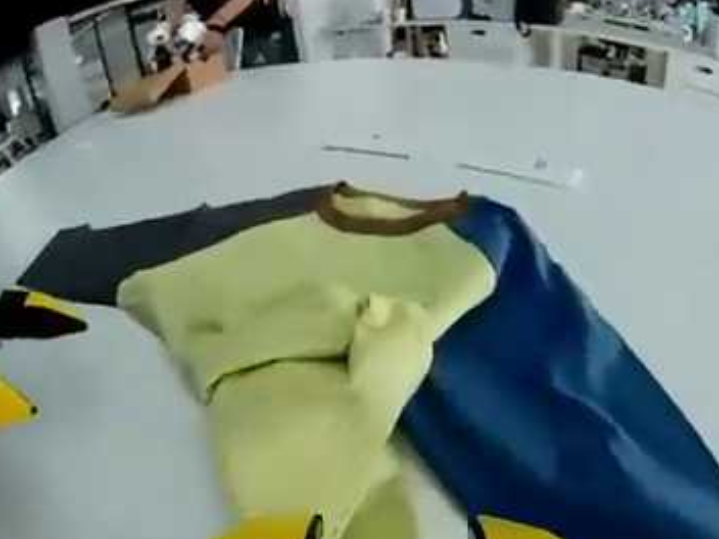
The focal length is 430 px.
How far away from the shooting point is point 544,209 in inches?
13.03

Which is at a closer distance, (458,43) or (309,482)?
(309,482)

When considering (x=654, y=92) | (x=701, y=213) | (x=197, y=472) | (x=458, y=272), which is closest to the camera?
(x=197, y=472)

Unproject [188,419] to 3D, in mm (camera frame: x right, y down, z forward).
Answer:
(-89, 75, 200)

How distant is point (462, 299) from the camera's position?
0.229 meters

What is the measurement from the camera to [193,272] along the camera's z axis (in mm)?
305

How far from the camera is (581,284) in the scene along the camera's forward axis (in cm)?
25.2

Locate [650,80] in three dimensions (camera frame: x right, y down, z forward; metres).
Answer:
(2.900, -2.039, 3.380)

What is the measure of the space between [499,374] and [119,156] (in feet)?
2.609

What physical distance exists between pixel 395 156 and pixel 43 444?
1.366 ft

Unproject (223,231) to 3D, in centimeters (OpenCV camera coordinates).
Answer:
(-12.0, -3.5, 36.8)

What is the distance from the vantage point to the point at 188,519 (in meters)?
0.156

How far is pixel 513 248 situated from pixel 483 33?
7.109 feet

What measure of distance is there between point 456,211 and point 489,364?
5.91 inches

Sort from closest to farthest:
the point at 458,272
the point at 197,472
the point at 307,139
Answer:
the point at 197,472, the point at 458,272, the point at 307,139

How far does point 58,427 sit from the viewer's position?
8.25 inches

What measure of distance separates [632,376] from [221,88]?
114.9 centimetres

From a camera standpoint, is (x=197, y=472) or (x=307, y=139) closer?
(x=197, y=472)

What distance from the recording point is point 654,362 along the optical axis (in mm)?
192

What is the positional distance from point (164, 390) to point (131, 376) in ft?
0.107

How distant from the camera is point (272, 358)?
0.176 metres

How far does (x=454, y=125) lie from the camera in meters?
0.518

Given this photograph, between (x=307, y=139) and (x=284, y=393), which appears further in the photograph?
(x=307, y=139)
